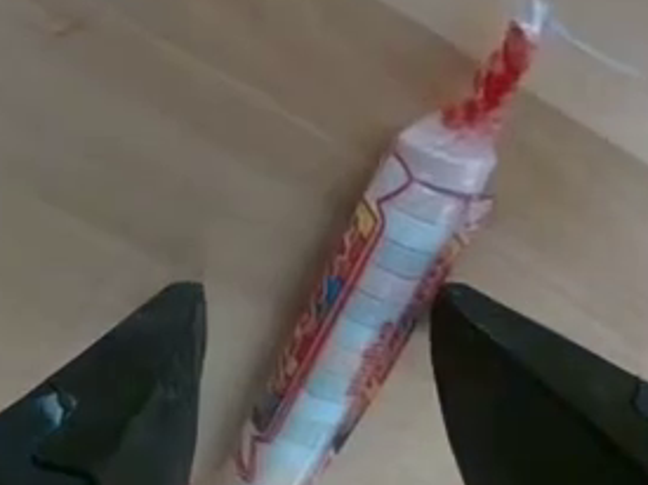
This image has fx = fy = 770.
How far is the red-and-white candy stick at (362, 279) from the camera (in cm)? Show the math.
Actual size ≈ 1.5 cm
Edges: (328, 258), (420, 315)
Apparent size = sqrt((420 - 328)^2 + (315 - 258)^2) = 108 px
Distance from the camera = focal length * actual size / apparent size = 770 * 1.5 / 108 = 10.7 cm
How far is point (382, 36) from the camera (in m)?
0.095
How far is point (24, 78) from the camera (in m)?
0.094
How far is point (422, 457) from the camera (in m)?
0.122
